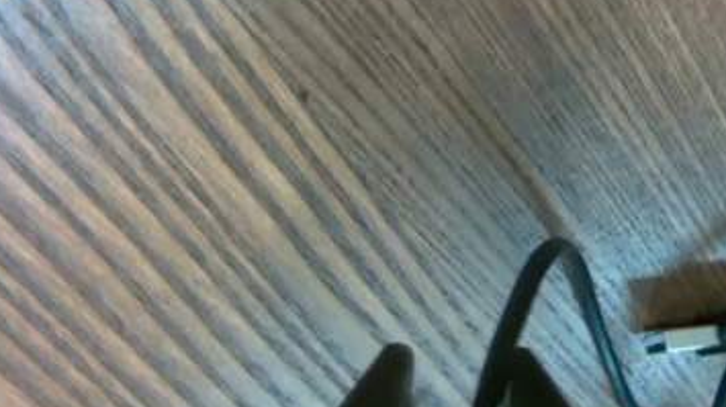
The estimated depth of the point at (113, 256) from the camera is 5.1 inches.
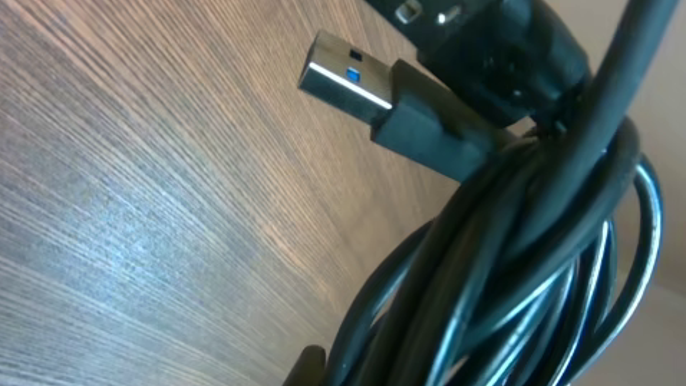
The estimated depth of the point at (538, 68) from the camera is 3.6 inches.
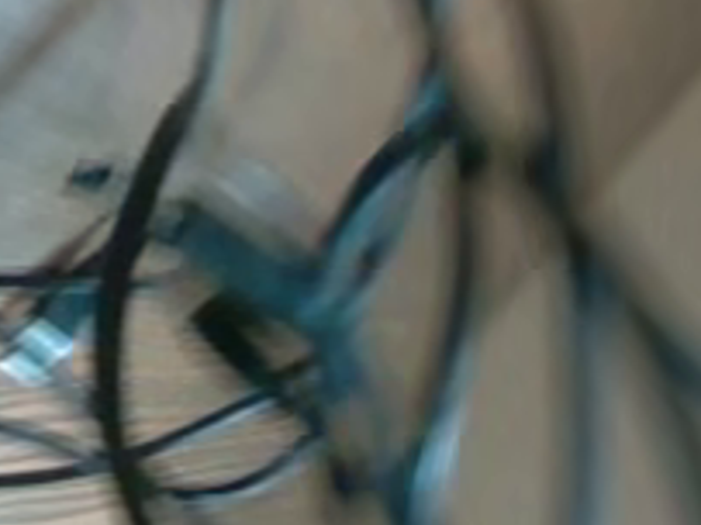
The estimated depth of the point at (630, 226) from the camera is 33.5 inches.
